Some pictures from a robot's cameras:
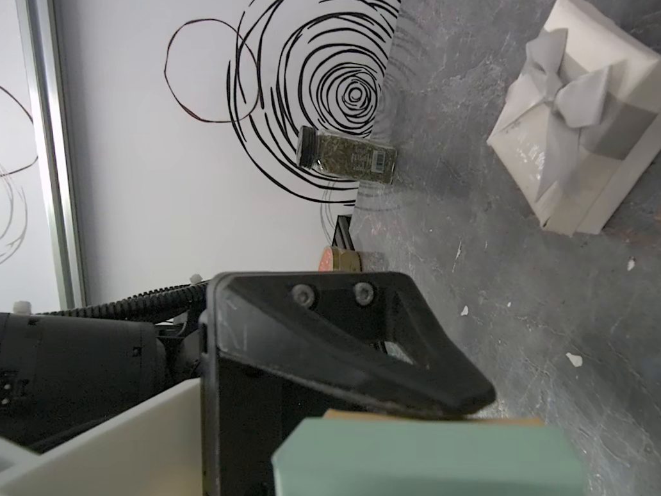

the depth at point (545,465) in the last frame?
around 6.0 cm
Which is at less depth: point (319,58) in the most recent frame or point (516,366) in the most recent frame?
point (516,366) in the most recent frame
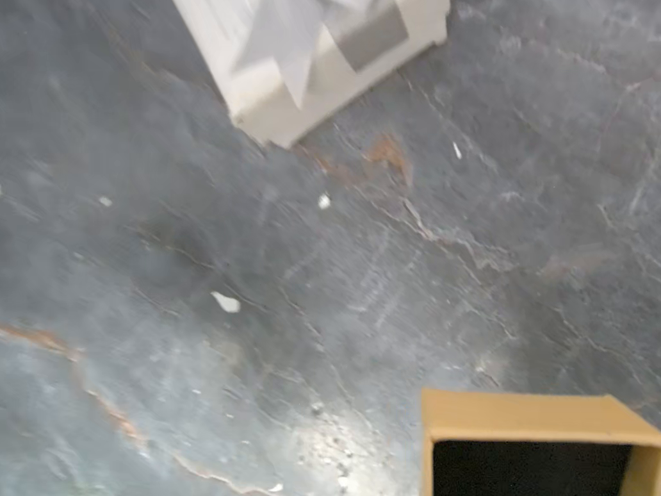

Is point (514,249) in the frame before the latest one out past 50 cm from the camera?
no
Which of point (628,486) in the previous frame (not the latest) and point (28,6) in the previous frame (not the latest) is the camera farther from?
point (28,6) in the previous frame (not the latest)
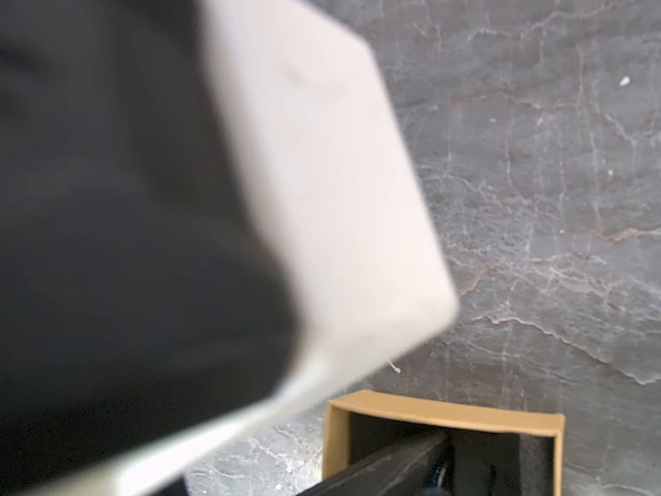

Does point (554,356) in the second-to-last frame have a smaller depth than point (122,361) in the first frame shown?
yes
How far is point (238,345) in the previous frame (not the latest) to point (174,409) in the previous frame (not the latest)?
around 3.7 cm
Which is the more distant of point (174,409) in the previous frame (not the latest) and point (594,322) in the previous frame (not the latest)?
point (174,409) in the previous frame (not the latest)
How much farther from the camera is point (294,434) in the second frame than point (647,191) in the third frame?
5.1 cm
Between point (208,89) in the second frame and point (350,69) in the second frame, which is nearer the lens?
point (350,69) in the second frame
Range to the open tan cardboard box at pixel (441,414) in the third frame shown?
around 12.9 cm
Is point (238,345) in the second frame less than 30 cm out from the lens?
yes
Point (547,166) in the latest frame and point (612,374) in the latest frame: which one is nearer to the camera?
point (612,374) in the latest frame
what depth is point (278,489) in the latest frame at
around 18.4 cm
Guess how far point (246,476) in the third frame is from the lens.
around 19.5 cm
